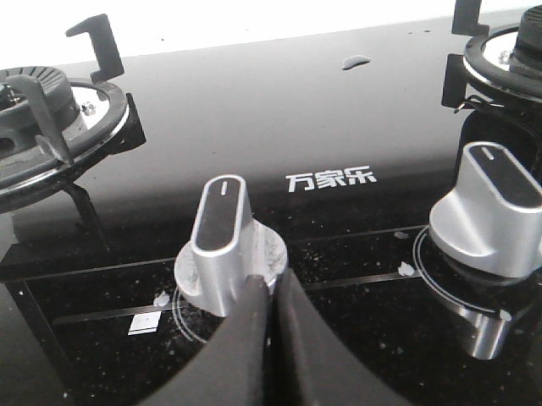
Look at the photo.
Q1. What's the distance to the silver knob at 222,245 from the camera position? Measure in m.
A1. Roughly 0.128 meters

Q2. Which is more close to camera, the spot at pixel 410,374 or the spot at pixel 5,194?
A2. The spot at pixel 410,374

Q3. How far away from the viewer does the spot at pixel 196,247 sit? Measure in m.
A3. Roughly 0.128 meters

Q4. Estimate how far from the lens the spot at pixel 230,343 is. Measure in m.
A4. Roughly 0.074 meters

